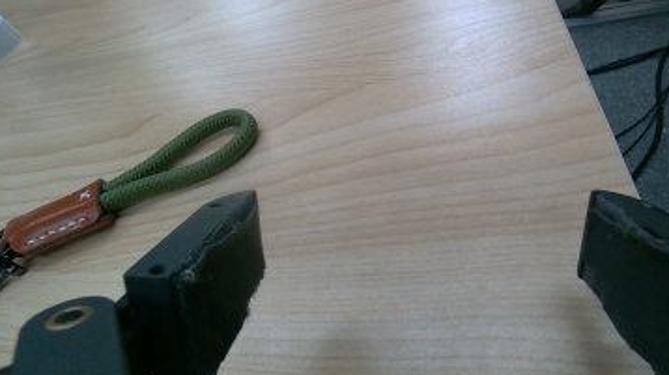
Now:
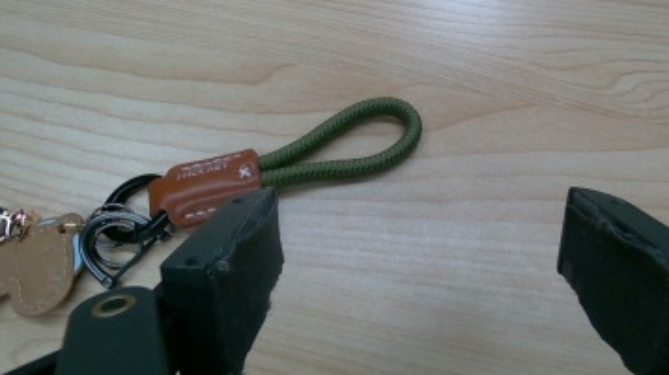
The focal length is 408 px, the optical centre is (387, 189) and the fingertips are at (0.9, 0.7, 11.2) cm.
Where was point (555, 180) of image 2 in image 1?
[391, 134]
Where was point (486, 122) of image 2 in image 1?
[323, 109]
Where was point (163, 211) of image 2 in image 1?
[8, 244]
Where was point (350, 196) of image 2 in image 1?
[190, 199]
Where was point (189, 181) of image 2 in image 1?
[37, 213]
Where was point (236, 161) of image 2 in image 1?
[84, 189]
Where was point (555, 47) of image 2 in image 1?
[391, 37]
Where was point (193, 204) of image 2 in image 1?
[36, 231]
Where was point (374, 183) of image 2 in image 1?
[213, 184]
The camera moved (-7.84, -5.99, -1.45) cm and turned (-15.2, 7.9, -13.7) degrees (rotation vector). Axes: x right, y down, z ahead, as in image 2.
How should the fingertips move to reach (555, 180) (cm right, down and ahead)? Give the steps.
Match in image 1: (391, 134)
Lens distortion: small
Without the rotation = (391, 134) rotated by (15.2, -7.9, 13.7) degrees = (361, 13)
Disparity in x = 361 - 555 = -194 px
Pixels from centre = 361 - 387 = -26 px
Depth = (focal length * move right - pixels from centre * move ahead) / disparity = (408 * (-7.84) - (-26) * (-1.45)) / (-194) = (-3198.72 - 37.7) / (-194) = -3236.42 / (-194) = 16.7 cm
Right of the camera = (x - centre x) * depth / focal length = (555 - 387) * 16.7 / 408 = 6.9 cm
Down from the camera = (y - centre y) * depth / focal length = (180 - 189) * 16.7 / 408 = -0.4 cm
Offset = (right, down, depth) - fingertips = (6.9, -0.4, 16.7) - (0.9, 0.7, 11.2) = (6.0, -1.1, 5.5) cm
Between the fingers? no
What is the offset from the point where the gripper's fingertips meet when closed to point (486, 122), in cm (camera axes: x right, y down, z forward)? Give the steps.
Match in image 1: (323, 109)
Lens distortion: small
Without the rotation = (323, 109) rotated by (15.2, -7.9, 13.7) degrees = (292, -39)
Disparity in x = 292 - 486 = -194 px
Pixels from centre = 292 - 387 = -95 px
Depth = (focal length * move right - pixels from centre * move ahead) / disparity = (408 * (-7.84) - (-95) * (-1.45)) / (-194) = (-3198.72 - 137.75) / (-194) = -3336.47 / (-194) = 17.2 cm
Right of the camera = (x - centre x) * depth / focal length = (486 - 387) * 17.2 / 408 = 4.2 cm
Down from the camera = (y - centre y) * depth / focal length = (122 - 189) * 17.2 / 408 = -2.8 cm
Offset = (right, down, depth) - fingertips = (4.2, -2.8, 17.2) - (0.9, 0.7, 11.2) = (3.3, -3.5, 6.0) cm
Between the fingers? no
